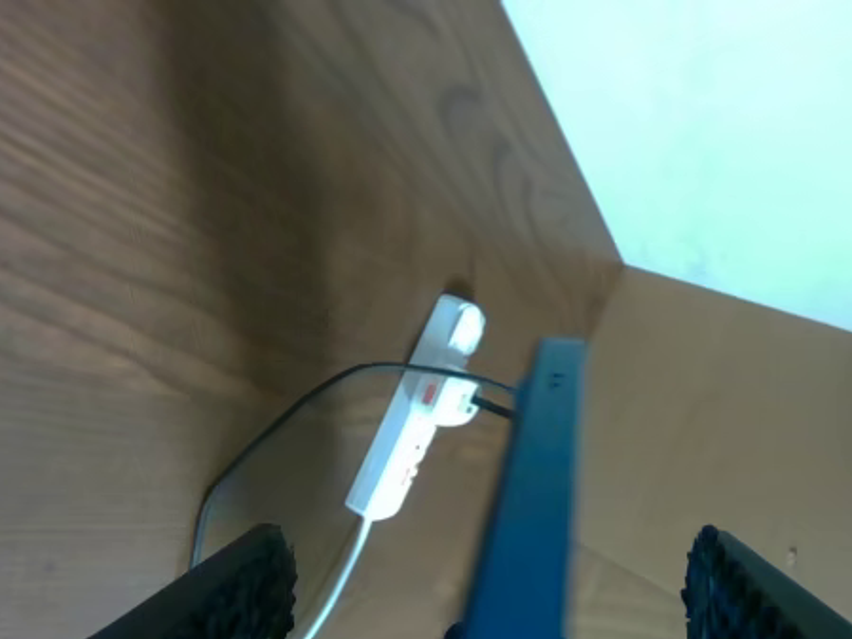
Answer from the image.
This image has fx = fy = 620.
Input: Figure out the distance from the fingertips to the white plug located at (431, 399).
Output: about 0.414 m
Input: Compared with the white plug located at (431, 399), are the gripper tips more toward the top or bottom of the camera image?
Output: bottom
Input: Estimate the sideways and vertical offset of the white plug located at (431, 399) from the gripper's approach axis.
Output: left 0.055 m, down 0.192 m
